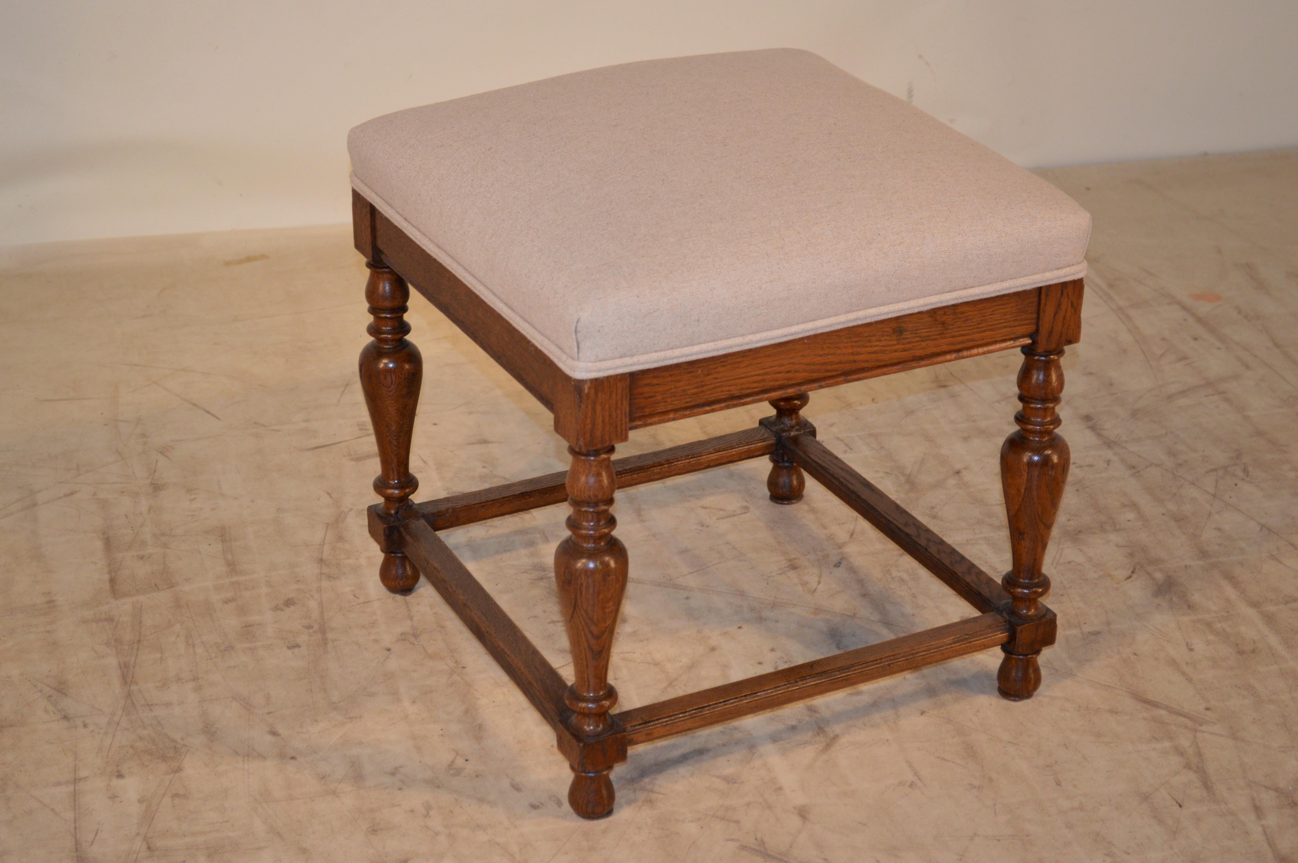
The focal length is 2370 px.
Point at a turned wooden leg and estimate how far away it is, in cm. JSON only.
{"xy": [591, 613], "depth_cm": 190.5}
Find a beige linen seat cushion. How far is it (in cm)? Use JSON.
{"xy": [706, 205], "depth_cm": 189.4}
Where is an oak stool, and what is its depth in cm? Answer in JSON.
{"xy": [706, 320], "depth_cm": 182.0}
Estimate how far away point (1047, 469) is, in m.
2.056
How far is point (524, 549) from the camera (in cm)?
240.7
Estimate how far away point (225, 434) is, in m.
2.609
